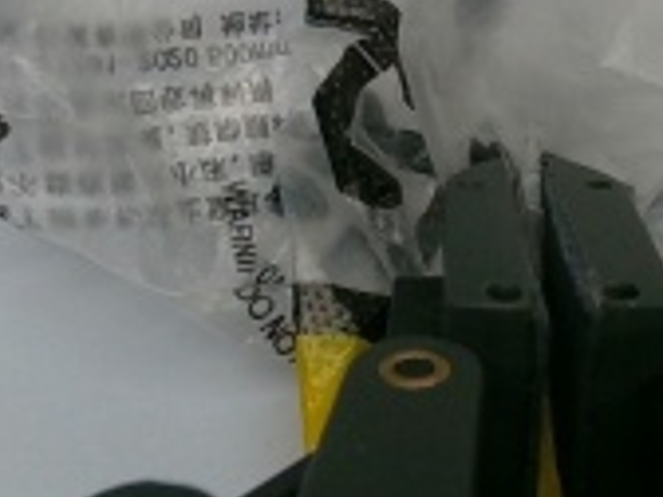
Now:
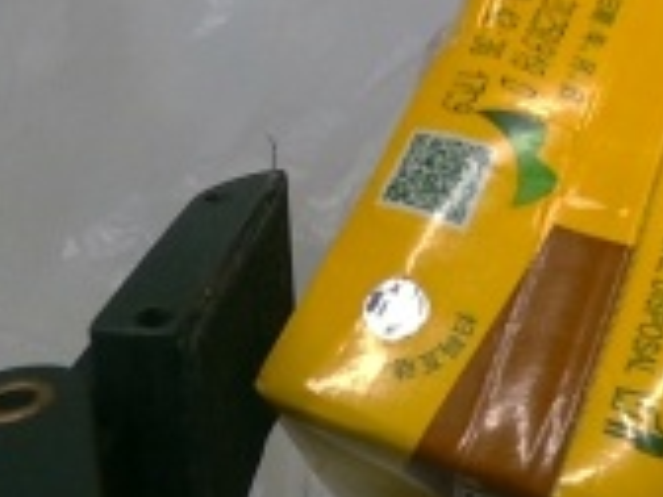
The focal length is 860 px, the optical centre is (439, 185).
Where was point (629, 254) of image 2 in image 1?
out of view
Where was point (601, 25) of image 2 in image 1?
out of view
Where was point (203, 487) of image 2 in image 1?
on the gripper
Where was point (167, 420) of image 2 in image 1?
on the gripper
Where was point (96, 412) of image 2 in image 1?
on the gripper
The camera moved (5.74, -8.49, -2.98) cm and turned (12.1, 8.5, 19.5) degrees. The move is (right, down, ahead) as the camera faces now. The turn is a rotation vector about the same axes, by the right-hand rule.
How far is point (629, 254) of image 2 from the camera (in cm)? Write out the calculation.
Same point in image 1: out of view, so can't triangulate
Depth: about 8.3 cm
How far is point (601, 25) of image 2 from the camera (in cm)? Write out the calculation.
Same point in image 1: out of view, so can't triangulate
Depth: about 9.7 cm
